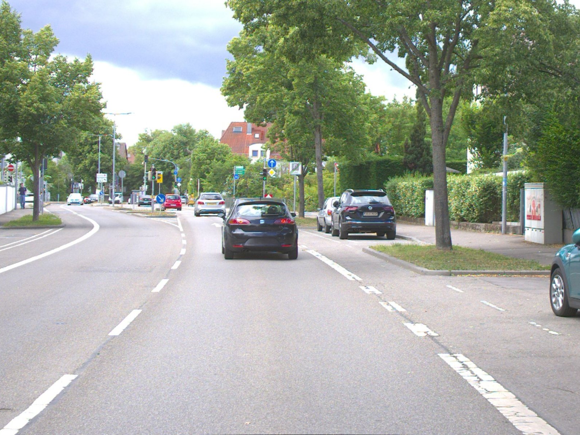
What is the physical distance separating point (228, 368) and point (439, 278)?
12.0 meters

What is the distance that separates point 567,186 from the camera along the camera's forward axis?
31447 mm

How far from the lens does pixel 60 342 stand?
42.5 ft

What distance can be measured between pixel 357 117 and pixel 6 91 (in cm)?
1531

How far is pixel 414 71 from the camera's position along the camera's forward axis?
1098 inches

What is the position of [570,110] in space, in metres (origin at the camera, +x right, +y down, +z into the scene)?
(6.00, -2.27, 26.52)

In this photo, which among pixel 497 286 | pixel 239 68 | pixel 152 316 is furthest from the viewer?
pixel 239 68

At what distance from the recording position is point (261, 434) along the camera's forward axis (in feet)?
26.1

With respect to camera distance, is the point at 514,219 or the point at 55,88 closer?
the point at 514,219

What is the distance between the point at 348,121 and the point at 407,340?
41.5 meters

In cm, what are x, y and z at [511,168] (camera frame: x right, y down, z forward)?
(830, -181, 4645)

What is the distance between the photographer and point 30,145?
53.2 metres

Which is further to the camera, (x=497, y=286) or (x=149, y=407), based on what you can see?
(x=497, y=286)

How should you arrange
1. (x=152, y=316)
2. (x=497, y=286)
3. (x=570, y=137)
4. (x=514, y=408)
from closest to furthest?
(x=514, y=408)
(x=152, y=316)
(x=497, y=286)
(x=570, y=137)

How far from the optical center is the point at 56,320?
1513cm

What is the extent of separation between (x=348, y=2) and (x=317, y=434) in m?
20.4

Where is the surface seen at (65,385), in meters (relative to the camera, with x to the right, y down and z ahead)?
(-1.80, 1.34, 9.97)

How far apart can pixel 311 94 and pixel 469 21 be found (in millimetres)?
24365

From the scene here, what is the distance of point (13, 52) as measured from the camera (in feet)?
177

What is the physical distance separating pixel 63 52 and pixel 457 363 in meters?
45.9

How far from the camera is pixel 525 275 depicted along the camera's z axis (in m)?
22.8

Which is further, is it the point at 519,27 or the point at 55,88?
the point at 55,88

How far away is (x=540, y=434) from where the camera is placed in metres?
7.97
